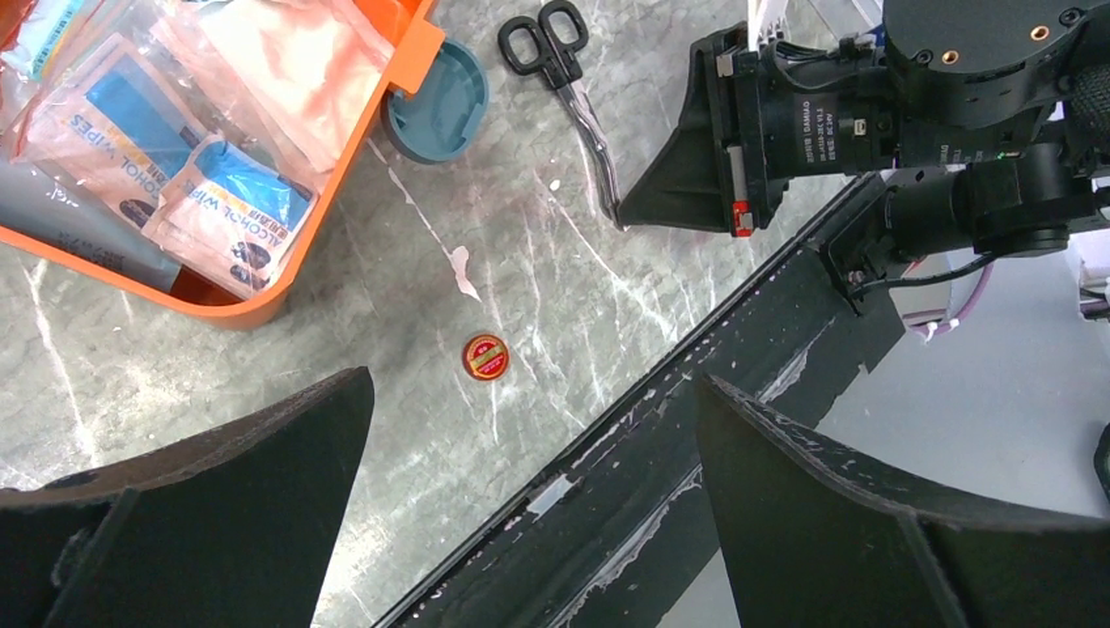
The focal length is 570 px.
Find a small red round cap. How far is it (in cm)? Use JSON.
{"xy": [484, 356], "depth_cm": 31.7}
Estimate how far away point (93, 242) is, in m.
0.20
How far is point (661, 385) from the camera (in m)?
0.38
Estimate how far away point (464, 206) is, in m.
0.33
